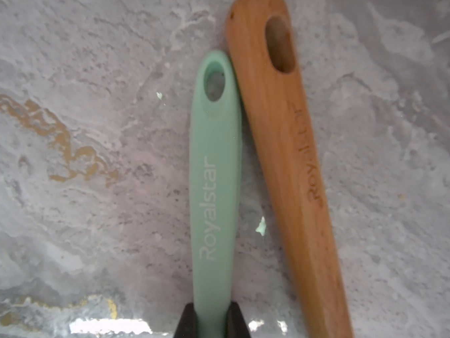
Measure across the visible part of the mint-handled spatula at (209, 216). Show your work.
Actual size ≈ 1.7 cm
Endpoints: (190, 216), (237, 217)
Size in the image = √((237 - 190)² + (217 - 216)²) = 47 px
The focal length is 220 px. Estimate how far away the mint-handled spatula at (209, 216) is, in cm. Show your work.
Depth = focal length · actual size / size in the image = 220 · 1.7 / 47 = 8.0 cm
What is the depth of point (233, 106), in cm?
7.6
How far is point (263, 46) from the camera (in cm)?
7.0
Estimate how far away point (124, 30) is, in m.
0.09
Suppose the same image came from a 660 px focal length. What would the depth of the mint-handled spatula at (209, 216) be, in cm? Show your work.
Depth = focal length · actual size / size in the image = 660 · 1.7 / 47 = 23.9 cm
